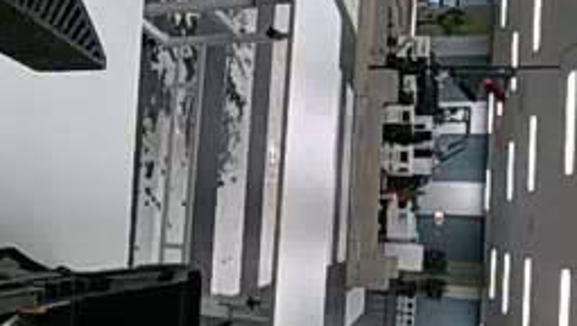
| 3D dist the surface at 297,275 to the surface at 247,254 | 1.72 m. |
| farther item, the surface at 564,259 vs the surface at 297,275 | The surface at 564,259. |
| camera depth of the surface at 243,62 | 2.94 m. |
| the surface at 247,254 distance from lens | 3.07 m. |
